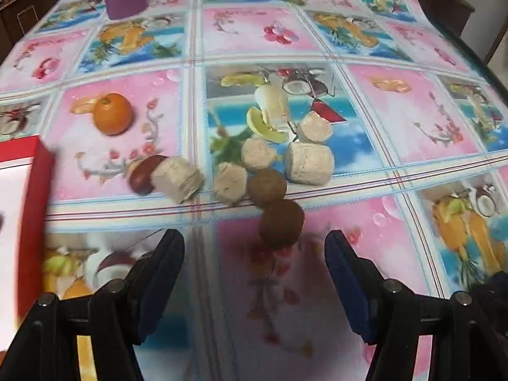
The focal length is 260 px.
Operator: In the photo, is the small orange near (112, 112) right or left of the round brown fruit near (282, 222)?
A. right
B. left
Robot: B
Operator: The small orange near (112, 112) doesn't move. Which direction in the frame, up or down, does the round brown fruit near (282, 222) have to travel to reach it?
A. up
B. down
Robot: A
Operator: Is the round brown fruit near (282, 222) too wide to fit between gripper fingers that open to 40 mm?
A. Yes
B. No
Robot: B
